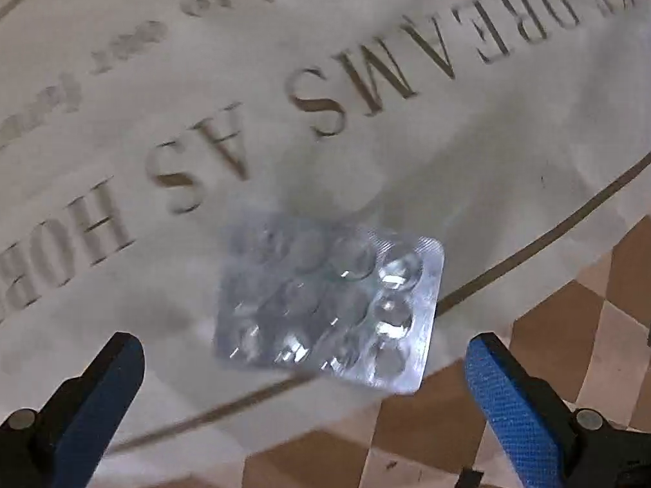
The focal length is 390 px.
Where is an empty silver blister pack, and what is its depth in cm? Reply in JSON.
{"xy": [332, 306], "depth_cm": 12.6}
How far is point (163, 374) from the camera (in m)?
0.12
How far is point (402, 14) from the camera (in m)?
0.13
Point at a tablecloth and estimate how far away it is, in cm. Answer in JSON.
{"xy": [429, 106], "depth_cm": 12.9}
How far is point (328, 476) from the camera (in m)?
0.12
